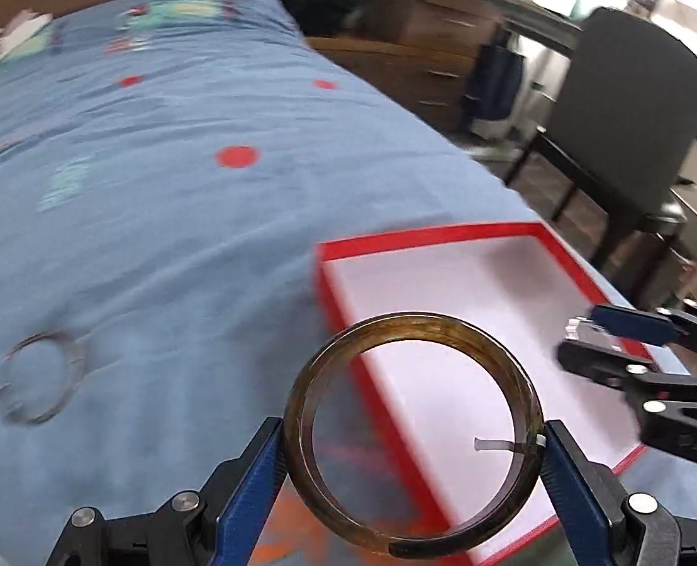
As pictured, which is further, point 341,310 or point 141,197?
point 141,197

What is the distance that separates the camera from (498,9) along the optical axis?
1124 millimetres

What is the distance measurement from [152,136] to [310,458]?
1.443 ft

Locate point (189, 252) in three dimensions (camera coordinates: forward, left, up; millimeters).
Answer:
(278, 122, 25)

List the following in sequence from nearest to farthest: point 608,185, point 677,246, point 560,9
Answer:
1. point 608,185
2. point 677,246
3. point 560,9

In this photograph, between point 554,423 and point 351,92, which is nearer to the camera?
point 554,423

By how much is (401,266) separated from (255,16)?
1.117 meters

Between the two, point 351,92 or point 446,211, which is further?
point 351,92

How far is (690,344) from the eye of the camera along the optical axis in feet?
0.496

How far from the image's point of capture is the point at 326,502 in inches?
3.71

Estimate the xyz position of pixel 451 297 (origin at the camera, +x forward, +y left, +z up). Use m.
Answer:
(0.282, -0.077, -0.011)

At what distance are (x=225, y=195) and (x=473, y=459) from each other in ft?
0.957

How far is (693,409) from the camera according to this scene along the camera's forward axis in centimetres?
9.8

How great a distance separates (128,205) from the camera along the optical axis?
1.018ft

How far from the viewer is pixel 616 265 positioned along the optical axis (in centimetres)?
121.6

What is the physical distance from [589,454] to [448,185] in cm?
30.8

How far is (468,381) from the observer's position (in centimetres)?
23.6

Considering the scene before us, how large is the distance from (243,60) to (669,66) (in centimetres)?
88.9

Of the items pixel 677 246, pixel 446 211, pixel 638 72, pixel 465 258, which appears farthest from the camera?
pixel 677 246

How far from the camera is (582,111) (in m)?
0.794

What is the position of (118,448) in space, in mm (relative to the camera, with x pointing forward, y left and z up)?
(169, 128, -83)

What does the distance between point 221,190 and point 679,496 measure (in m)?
0.462

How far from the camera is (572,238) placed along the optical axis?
133.6cm
